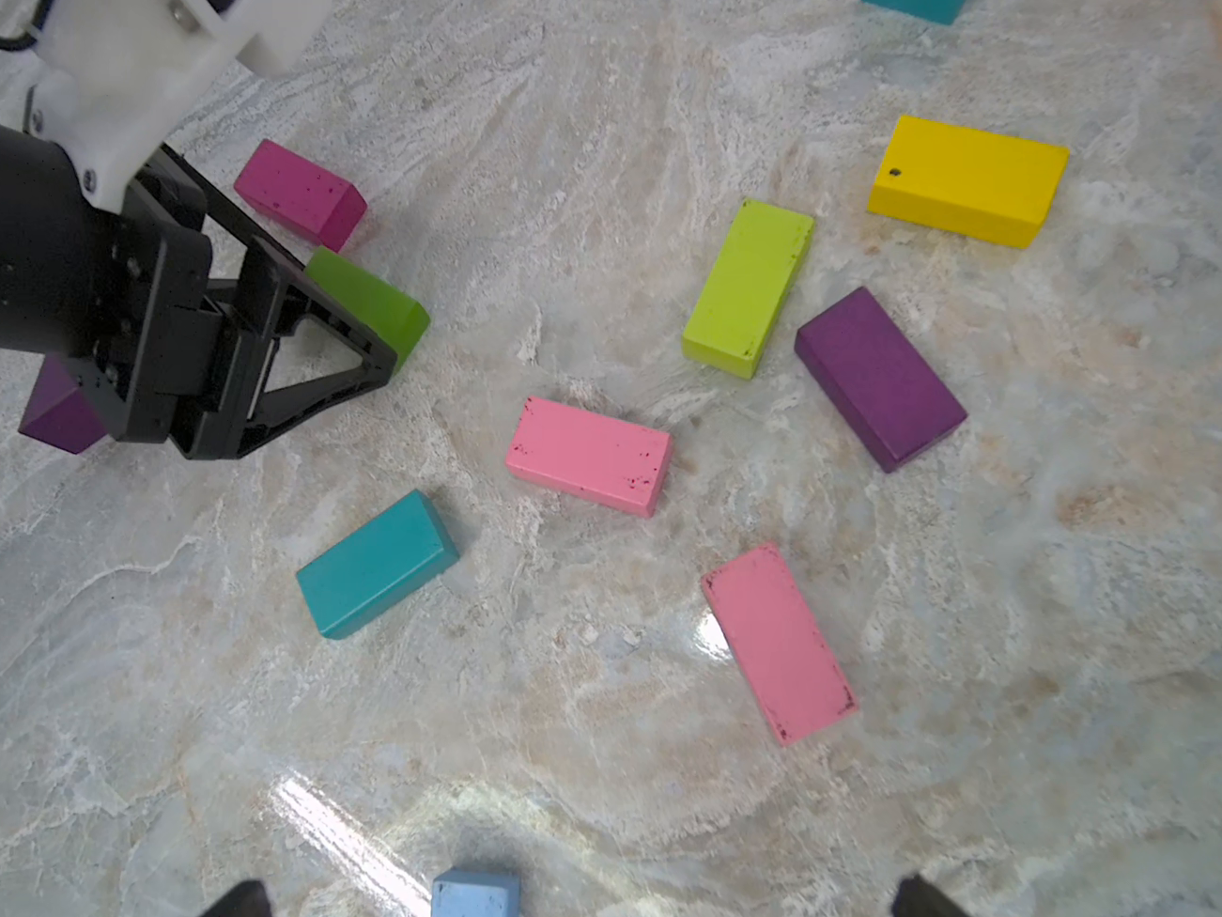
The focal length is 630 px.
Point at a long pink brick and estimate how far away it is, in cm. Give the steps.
Location: (792, 673)
Edge pixels: (739, 664), (817, 625)
Span in pixels = √((817 − 739)² + (664 − 625)²) = 87 px
True span ≈ 2.9 cm
Distance = focal length × true span / span in pixels = 630 × 2.9 / 87 = 21.0 cm
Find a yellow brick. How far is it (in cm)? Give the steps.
Location: (961, 179)
Edge pixels: (884, 159), (1052, 201)
Span in pixels = √((1052 − 884)² + (201 − 159)²) = 173 px
True span ≈ 6.1 cm
Distance = focal length × true span / span in pixels = 630 × 6.1 / 173 = 22.2 cm
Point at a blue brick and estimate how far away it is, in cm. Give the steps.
Location: (397, 551)
Edge pixels: (311, 611), (441, 521)
Span in pixels = √((441 − 311)² + (611 − 521)²) = 158 px
True span ≈ 6.2 cm
Distance = focal length × true span / span in pixels = 630 × 6.2 / 158 = 24.7 cm
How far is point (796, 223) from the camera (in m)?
0.245
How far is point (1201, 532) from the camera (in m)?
0.211
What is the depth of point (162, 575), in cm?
28.9
